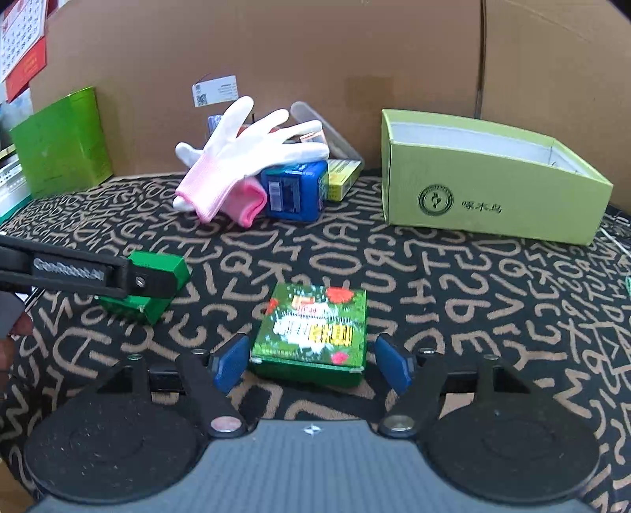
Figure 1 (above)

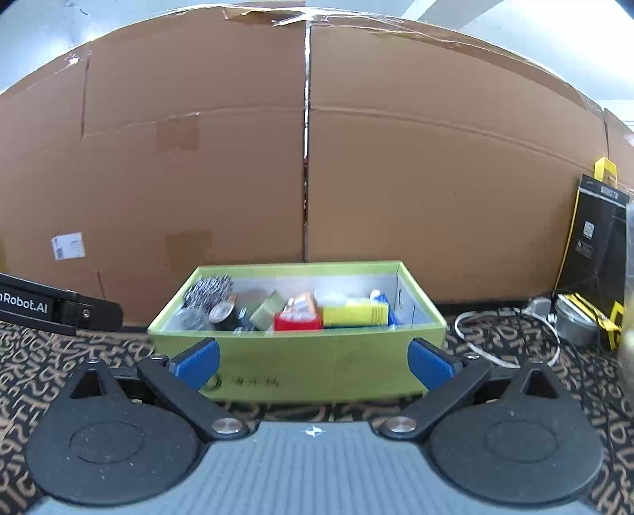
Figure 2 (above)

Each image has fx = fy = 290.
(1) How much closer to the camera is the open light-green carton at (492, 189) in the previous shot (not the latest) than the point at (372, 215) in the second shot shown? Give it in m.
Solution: 0.163 m
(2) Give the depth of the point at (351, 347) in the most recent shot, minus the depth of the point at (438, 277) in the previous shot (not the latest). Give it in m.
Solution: 0.039 m
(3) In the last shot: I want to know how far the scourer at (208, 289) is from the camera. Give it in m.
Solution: 0.338 m
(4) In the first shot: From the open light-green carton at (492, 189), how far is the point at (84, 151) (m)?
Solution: 0.661 m
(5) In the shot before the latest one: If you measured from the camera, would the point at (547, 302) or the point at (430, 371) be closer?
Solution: the point at (430, 371)
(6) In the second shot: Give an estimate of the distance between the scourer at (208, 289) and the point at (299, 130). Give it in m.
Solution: 0.234 m
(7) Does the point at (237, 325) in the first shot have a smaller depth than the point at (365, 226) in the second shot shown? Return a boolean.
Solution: true
